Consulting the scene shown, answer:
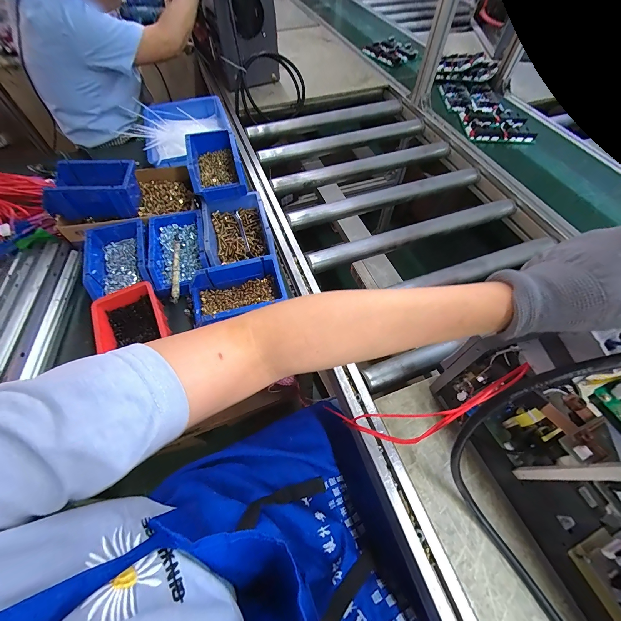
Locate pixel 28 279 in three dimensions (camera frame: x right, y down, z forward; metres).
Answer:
(-0.533, -0.059, 0.531)

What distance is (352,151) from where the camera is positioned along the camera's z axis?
1.009 meters

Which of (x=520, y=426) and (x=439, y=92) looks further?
(x=439, y=92)

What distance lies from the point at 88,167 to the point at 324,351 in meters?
0.648

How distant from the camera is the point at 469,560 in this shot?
0.363 meters

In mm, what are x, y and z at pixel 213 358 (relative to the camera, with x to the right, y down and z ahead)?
(-72, 36, 209)

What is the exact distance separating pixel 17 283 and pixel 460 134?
1198 millimetres

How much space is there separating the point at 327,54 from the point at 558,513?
1596 millimetres

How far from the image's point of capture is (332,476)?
1.738 feet

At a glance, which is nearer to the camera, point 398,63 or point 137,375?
point 137,375

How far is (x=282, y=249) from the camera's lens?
0.629 m

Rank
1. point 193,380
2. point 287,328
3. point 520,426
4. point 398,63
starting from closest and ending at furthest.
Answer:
point 193,380
point 287,328
point 520,426
point 398,63

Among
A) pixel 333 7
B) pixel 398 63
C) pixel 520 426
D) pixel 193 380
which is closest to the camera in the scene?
pixel 193 380

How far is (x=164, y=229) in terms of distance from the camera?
561 mm

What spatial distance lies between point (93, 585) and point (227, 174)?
63.2cm

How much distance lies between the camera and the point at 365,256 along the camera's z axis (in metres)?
0.673

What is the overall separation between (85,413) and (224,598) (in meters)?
0.173

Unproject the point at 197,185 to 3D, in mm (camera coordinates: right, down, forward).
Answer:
(-229, -255, 571)

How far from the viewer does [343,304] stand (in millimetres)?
229

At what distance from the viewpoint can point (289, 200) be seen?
112.0 centimetres

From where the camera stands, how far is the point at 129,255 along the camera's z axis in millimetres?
553

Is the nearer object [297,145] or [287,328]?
[287,328]

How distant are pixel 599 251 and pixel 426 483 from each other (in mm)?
362
